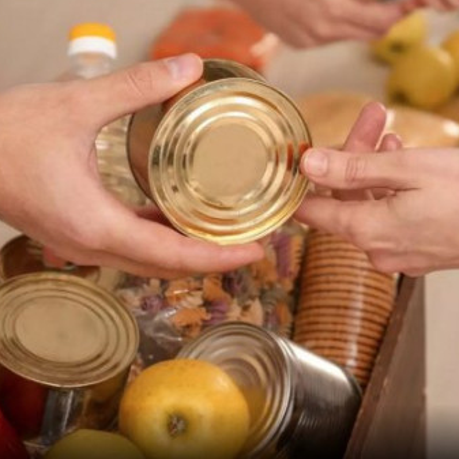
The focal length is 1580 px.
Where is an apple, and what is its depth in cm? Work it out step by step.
Position in the image: (422, 78)
Edge pixels: (387, 91), (455, 67)
Size in pixels = √((455 − 387)² + (91 − 67)²) = 72 px
Physical size ≈ 6.5 cm
Depth = focal length × physical size ÷ size in pixels = 1580 × 6.5 ÷ 72 = 142.6 cm
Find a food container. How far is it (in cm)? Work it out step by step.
Position in the image: (222, 155)
Edge pixels: (131, 119), (305, 190)
Size in pixels = √((305 − 131)² + (190 − 119)²) = 188 px
Physical size ≈ 11.0 cm
Depth = focal length × physical size ÷ size in pixels = 1580 × 11.0 ÷ 188 = 92.4 cm
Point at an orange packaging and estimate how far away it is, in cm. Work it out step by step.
Position in the image: (217, 37)
Edge pixels: (162, 32), (277, 41)
Size in pixels = √((277 − 162)² + (41 − 32)²) = 115 px
Physical size ≈ 10.8 cm
Depth = focal length × physical size ÷ size in pixels = 1580 × 10.8 ÷ 115 = 148.4 cm
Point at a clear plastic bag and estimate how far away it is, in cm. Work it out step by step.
Position in the image: (217, 298)
Edge pixels: (138, 324), (298, 270)
Size in pixels = √((298 − 138)² + (324 − 270)²) = 169 px
Physical size ≈ 11.1 cm
Depth = focal length × physical size ÷ size in pixels = 1580 × 11.1 ÷ 169 = 103.8 cm
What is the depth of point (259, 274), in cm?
106.5
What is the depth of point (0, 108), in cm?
96.6
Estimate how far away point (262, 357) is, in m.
0.951
